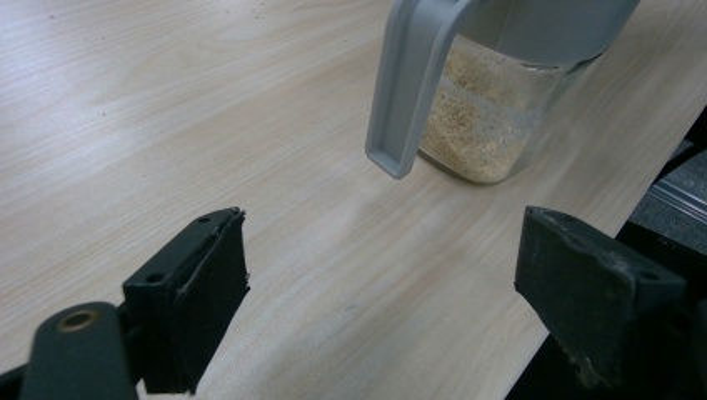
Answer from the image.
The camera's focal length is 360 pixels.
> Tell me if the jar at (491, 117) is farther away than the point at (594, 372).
Yes
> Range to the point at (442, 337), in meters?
0.135
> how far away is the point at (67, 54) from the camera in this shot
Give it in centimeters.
23.2
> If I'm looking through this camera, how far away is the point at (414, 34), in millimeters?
115
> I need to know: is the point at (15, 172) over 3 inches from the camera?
Yes
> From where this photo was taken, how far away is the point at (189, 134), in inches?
7.6
